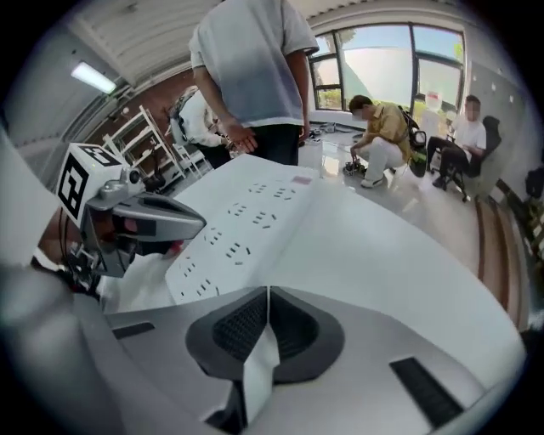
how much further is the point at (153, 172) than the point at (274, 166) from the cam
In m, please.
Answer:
1.9
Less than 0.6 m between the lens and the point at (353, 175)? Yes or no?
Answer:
no
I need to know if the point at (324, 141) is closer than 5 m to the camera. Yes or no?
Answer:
yes
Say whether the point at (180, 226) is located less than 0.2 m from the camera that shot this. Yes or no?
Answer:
yes
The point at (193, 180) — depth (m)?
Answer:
2.5
